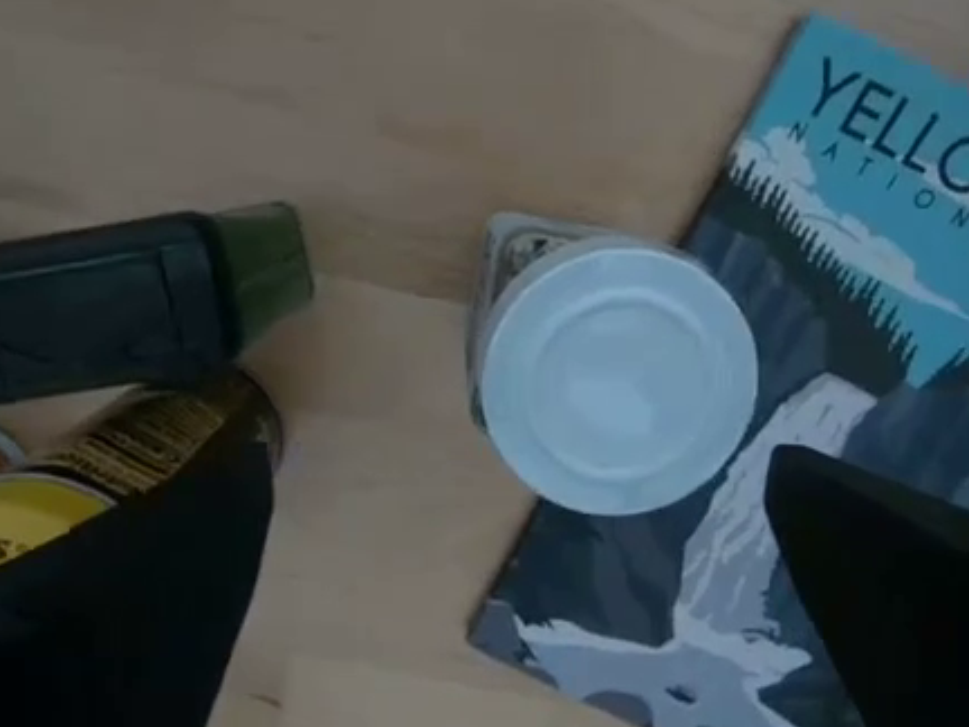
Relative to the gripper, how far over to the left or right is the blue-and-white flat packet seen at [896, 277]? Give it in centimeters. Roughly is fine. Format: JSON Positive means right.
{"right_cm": 13}
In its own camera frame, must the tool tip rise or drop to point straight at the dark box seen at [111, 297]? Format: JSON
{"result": "up"}
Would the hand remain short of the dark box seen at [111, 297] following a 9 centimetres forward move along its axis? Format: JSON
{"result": false}
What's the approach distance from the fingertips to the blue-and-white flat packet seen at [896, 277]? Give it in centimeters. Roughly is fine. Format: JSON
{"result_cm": 12}
